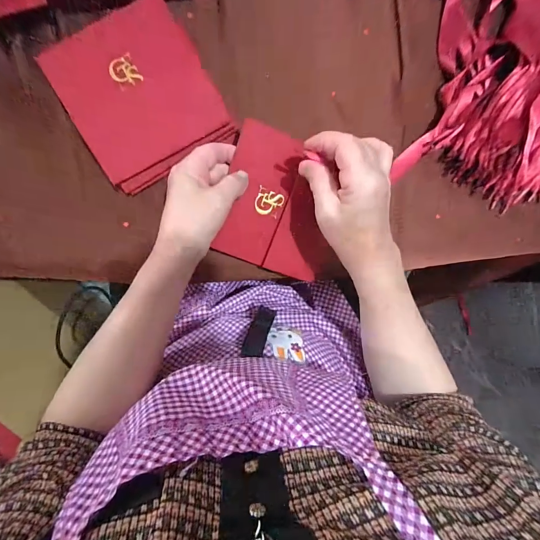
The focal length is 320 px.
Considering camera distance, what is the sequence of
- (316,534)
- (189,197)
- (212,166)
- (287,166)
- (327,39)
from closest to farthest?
(316,534)
(189,197)
(212,166)
(287,166)
(327,39)

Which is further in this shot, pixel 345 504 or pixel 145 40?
pixel 145 40

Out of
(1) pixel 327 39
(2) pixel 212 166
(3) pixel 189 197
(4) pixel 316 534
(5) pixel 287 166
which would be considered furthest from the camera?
(1) pixel 327 39

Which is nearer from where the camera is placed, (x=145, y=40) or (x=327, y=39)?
(x=145, y=40)

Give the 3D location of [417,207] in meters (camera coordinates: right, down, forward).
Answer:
(0.182, -0.076, 0.400)

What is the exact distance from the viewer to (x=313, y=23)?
1.261 ft

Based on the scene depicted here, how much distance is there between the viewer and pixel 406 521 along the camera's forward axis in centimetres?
15.8

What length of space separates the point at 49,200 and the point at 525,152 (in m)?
0.556

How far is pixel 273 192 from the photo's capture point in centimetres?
34.8

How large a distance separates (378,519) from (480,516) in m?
0.061

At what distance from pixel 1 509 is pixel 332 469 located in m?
0.216

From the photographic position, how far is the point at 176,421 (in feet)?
0.696

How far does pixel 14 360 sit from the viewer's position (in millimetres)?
752

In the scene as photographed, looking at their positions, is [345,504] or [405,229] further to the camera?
[405,229]

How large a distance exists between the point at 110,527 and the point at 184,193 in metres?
0.240

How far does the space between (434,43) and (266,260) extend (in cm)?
32.9

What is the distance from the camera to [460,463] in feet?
0.682

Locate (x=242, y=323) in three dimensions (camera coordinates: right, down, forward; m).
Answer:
(-0.035, 0.069, 0.395)

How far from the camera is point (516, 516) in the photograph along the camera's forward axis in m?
0.172

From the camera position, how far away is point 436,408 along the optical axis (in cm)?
29.8

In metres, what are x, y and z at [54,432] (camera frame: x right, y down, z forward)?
(-0.186, 0.140, 0.259)

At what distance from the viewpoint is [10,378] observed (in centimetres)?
74.7

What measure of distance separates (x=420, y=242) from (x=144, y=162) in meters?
0.338
